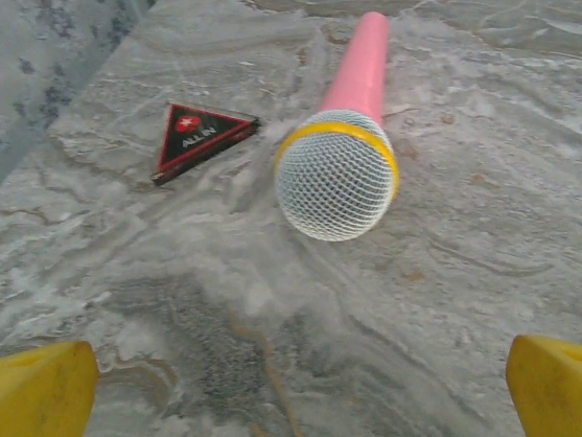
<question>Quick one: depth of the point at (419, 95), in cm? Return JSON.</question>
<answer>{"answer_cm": 24.1}</answer>
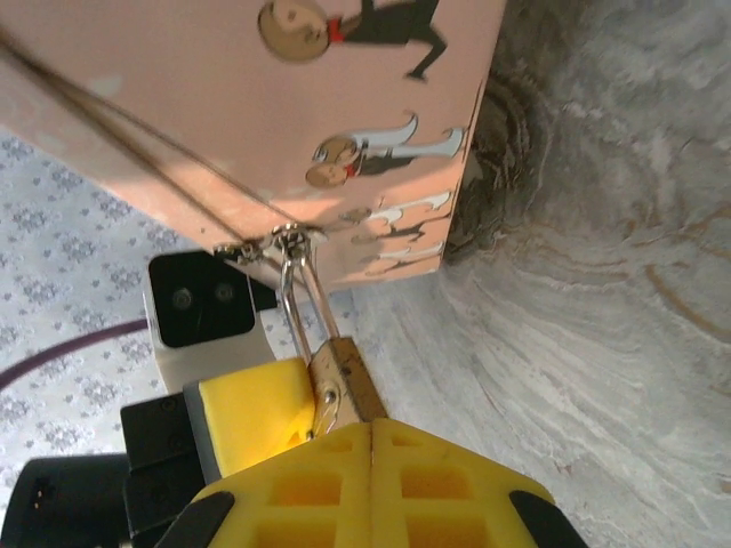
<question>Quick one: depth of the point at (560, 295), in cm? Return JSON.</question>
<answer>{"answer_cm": 14.7}</answer>
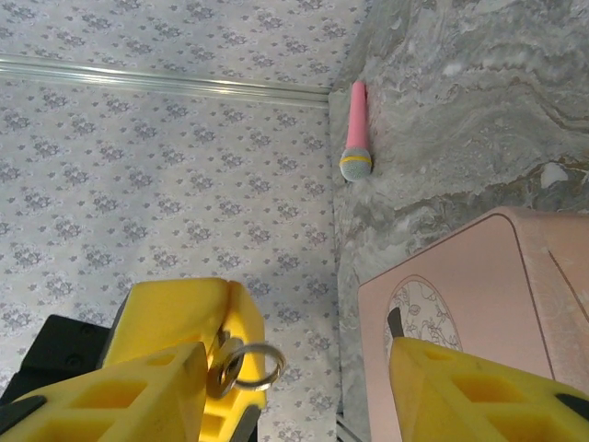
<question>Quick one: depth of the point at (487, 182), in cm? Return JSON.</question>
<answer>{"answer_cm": 32.9}</answer>
